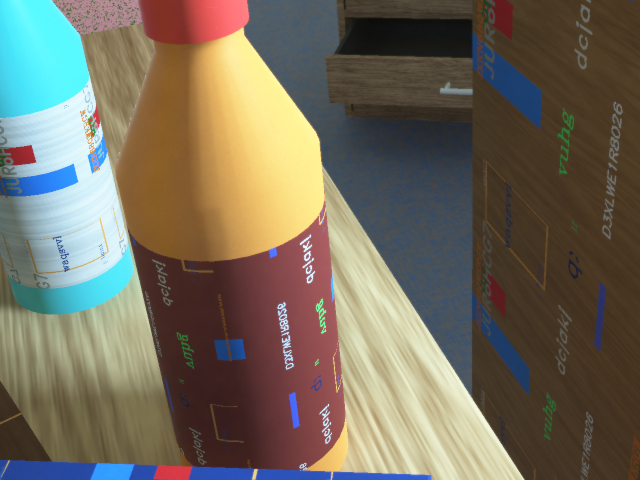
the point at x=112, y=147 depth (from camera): 591mm
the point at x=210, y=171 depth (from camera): 281mm
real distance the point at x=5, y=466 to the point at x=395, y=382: 175mm
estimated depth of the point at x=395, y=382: 403mm
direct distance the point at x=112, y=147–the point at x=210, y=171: 325mm
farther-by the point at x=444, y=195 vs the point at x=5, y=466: 1600mm
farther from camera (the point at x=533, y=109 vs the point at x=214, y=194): The point at x=533, y=109
